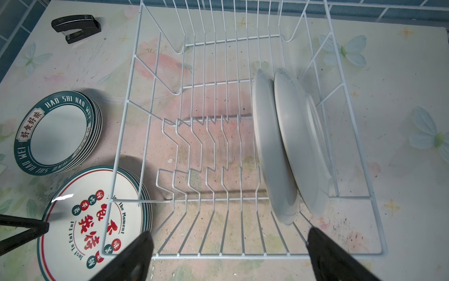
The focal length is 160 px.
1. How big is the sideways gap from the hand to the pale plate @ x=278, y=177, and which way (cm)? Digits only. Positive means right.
+5.0
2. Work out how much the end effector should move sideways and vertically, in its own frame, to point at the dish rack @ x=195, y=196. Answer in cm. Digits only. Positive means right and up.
[-6.2, -13.7]
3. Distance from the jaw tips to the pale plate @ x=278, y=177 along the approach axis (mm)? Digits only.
61
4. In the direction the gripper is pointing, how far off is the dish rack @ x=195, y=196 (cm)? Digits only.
17.9
